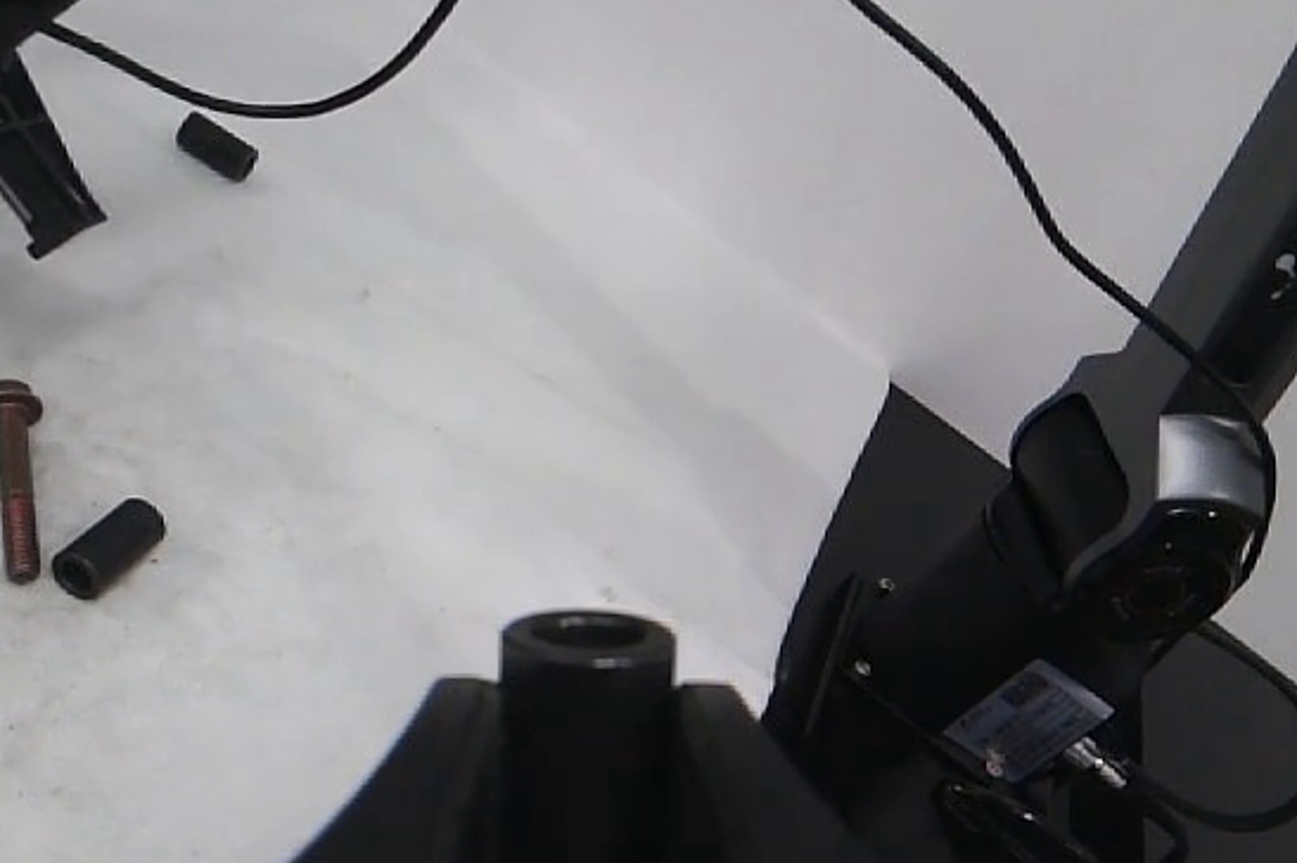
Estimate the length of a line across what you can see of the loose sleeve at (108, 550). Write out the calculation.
Real size ≈ 3.6 cm
Opposite edges: (63, 587), (157, 511)
Size in pixels = √((157 − 63)² + (587 − 511)²) = 121 px
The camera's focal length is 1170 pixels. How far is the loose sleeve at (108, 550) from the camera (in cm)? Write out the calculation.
Distance = focal length × real size ÷ size in pixels = 1170 × 3.6 ÷ 121 = 34.8 cm
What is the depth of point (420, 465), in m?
0.480
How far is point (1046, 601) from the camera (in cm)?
45.6
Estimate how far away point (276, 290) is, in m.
0.515
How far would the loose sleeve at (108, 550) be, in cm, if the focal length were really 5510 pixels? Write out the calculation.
Distance = focal length × real size ÷ size in pixels = 5510 × 3.6 ÷ 121 = 163.9 cm
